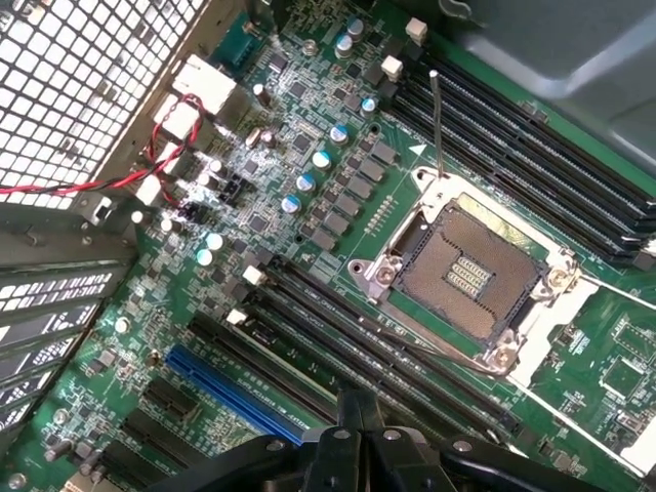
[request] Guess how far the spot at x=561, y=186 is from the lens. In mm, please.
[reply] About 196 millimetres.
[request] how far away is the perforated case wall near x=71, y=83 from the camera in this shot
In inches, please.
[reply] About 5.2 inches.
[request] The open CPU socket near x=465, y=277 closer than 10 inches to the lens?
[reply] Yes.
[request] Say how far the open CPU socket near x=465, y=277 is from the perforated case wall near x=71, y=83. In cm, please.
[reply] About 18.4 centimetres.
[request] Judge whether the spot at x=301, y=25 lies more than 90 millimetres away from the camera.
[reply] Yes.
